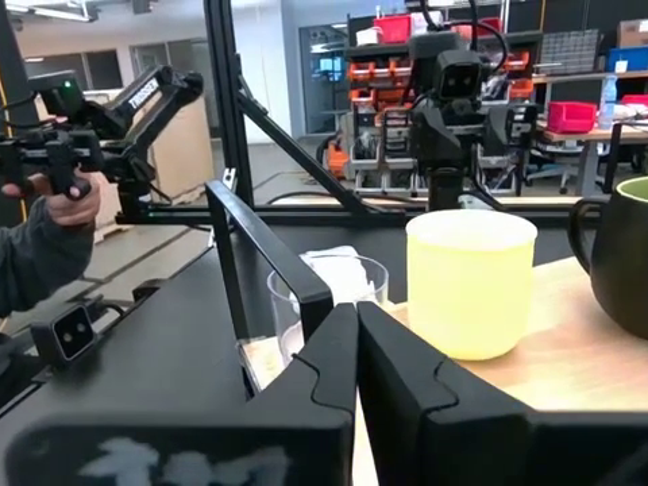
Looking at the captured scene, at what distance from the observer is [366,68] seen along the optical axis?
2109 millimetres

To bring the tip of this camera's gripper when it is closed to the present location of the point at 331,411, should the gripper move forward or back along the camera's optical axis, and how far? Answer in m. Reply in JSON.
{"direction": "back", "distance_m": 0.053}

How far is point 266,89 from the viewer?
4913 mm

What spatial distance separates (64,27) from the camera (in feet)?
13.085

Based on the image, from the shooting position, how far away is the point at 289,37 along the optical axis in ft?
15.566

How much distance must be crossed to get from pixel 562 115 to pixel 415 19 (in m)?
0.788

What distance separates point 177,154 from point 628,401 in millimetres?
3710

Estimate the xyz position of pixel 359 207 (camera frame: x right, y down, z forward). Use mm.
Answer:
(59, -60, 738)

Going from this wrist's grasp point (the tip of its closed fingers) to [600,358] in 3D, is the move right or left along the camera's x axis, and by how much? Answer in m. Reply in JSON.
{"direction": "right", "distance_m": 0.186}

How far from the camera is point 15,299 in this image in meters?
0.659

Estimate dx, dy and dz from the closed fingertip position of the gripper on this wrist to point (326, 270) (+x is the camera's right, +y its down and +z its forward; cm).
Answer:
(-0.5, 1.5, 42.9)

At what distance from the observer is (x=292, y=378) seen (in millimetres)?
66

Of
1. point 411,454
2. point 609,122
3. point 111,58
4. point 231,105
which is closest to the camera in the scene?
point 411,454

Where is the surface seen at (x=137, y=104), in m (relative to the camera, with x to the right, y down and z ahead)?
(-0.338, -0.250, 0.775)

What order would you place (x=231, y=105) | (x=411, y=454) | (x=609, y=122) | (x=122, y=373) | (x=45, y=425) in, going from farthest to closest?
(x=609, y=122) > (x=231, y=105) > (x=122, y=373) > (x=411, y=454) > (x=45, y=425)

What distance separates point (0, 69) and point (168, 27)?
2.676m

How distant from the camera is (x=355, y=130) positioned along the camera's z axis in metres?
2.256

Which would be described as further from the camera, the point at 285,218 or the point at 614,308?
the point at 285,218

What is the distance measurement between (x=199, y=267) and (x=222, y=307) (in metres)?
0.133

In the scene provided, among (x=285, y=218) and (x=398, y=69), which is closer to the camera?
(x=285, y=218)

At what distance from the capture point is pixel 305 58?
4816 mm

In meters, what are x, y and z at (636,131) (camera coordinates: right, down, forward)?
(1.318, -0.470, 1.869)

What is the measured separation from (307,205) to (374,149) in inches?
58.65

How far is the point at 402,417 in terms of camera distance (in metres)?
0.067

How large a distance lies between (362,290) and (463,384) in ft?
1.389

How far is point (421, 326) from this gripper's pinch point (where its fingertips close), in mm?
227

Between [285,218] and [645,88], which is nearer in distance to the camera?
[285,218]
